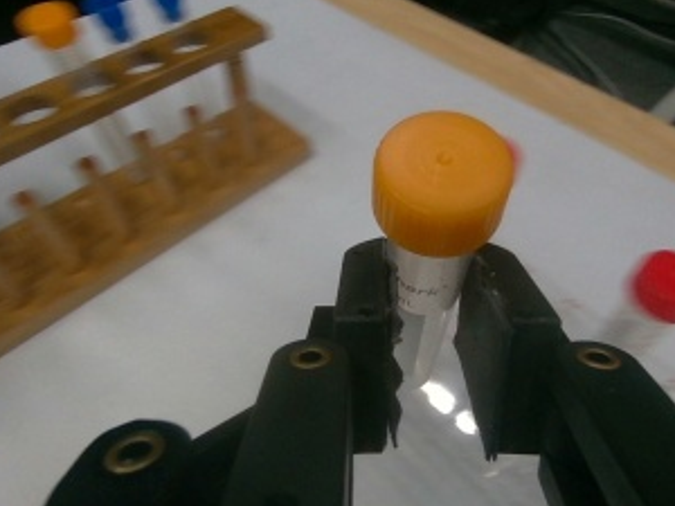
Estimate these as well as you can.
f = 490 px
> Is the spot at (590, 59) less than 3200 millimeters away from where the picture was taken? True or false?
true
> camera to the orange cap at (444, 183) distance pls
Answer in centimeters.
5.6 centimeters
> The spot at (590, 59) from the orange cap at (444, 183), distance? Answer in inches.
71.3 inches
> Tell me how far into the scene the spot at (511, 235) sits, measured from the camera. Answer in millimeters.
307 millimeters
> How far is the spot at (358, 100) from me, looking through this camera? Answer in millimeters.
394 millimeters
